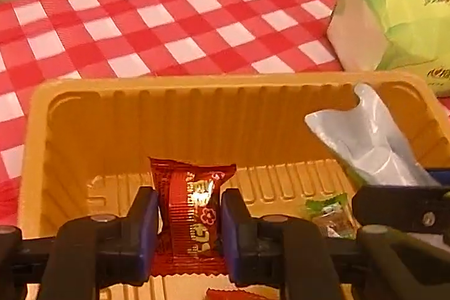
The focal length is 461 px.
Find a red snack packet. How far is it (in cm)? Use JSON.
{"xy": [195, 211], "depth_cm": 14.1}
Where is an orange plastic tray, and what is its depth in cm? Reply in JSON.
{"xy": [143, 122], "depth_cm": 28.7}
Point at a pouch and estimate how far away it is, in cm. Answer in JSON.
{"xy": [374, 140], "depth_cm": 18.5}
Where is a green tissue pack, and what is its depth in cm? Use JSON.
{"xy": [420, 29], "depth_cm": 34.3}
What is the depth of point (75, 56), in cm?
38.4
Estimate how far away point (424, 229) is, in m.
0.141
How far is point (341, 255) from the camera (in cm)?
9.1
